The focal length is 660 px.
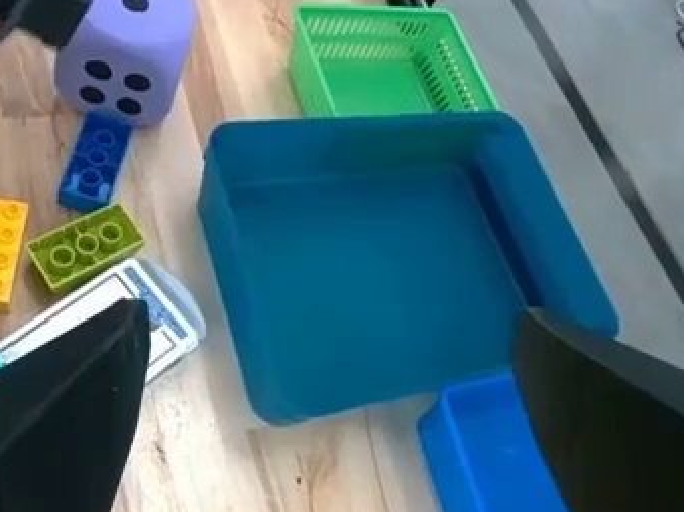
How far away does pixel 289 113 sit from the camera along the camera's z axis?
515mm

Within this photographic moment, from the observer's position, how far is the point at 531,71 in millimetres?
2196

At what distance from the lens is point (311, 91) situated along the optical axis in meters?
0.49

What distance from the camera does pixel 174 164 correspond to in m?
0.45

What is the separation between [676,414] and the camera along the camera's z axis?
0.07 meters

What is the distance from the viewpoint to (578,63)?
7.638 ft

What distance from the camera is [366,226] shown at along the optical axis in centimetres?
49.7

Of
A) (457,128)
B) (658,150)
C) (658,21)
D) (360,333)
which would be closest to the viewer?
(360,333)

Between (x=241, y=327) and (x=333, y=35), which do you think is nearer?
(x=241, y=327)

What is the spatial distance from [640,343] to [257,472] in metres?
1.69

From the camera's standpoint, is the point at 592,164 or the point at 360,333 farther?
the point at 592,164

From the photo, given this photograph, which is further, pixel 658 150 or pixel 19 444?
pixel 658 150

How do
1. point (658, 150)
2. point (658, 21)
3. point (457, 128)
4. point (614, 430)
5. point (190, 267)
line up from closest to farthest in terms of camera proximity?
point (614, 430) → point (190, 267) → point (457, 128) → point (658, 150) → point (658, 21)

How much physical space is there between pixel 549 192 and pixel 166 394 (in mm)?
305

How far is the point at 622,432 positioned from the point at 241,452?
0.33 m

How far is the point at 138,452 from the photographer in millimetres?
361

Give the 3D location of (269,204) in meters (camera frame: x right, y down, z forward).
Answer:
(-0.053, -0.037, 0.469)

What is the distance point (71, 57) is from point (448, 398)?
0.31 m

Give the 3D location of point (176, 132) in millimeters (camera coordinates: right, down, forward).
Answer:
(-120, -90, 463)

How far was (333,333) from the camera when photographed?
1.472 ft

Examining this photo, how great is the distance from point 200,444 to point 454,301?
0.716ft

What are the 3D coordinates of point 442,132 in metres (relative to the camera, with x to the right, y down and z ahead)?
(0.075, -0.094, 0.502)

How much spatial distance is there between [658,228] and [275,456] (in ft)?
6.53
